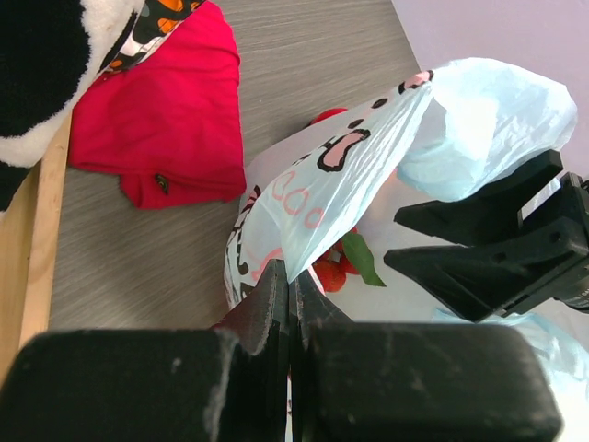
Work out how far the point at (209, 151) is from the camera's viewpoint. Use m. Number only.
0.402
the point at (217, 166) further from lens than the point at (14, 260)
Yes.
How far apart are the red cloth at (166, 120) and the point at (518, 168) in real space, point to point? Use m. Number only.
0.322
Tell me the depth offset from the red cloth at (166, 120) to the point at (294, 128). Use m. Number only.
0.132
